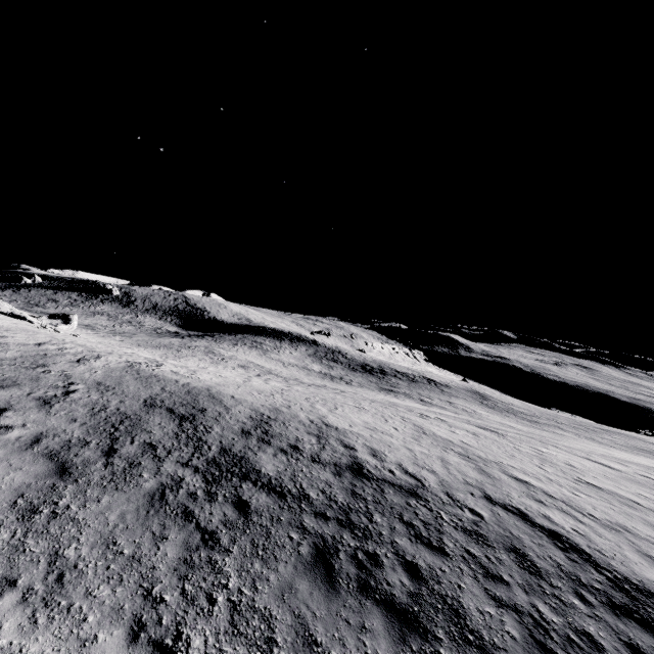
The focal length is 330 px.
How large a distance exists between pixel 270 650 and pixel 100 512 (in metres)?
4.47

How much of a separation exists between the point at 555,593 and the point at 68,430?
42.8 ft

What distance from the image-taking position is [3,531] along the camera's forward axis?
19.8ft

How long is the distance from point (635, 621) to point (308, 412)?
11.6 metres

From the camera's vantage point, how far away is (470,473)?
12.1m

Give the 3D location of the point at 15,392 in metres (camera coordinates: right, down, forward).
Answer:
(-10.40, 2.20, 10.93)

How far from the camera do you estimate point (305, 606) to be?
5840 millimetres

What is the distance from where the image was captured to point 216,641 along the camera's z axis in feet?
16.5

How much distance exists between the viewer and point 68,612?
16.3 ft

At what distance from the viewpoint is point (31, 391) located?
36.9 ft

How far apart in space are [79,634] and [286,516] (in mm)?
4130

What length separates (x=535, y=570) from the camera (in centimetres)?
764

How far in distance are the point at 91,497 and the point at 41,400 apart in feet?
18.8

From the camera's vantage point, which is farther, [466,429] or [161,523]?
[466,429]

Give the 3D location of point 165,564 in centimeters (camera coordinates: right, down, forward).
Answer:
(-301, 442, 609)

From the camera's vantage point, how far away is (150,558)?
614cm

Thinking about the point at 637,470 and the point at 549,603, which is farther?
the point at 637,470

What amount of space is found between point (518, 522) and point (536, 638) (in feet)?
12.6

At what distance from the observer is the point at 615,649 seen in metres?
6.06

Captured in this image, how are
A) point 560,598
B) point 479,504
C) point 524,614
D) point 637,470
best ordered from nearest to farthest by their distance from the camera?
point 524,614 < point 560,598 < point 479,504 < point 637,470

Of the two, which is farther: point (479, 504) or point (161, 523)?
point (479, 504)

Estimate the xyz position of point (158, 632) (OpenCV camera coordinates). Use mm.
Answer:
(-2562, 4649, 4984)

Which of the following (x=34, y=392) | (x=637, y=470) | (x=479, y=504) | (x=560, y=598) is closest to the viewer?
(x=560, y=598)
